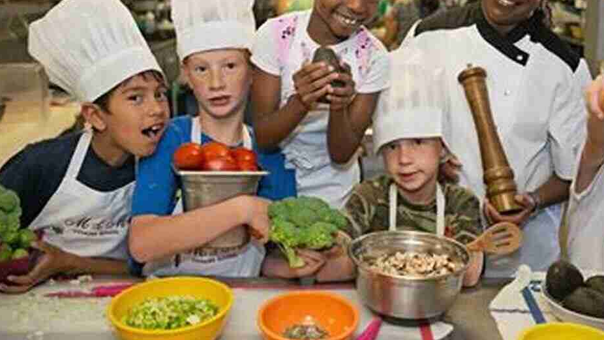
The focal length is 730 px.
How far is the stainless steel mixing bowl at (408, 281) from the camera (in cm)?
124.3
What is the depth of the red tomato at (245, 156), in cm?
140.8
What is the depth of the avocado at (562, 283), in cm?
131.1
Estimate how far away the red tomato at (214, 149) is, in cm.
138.0
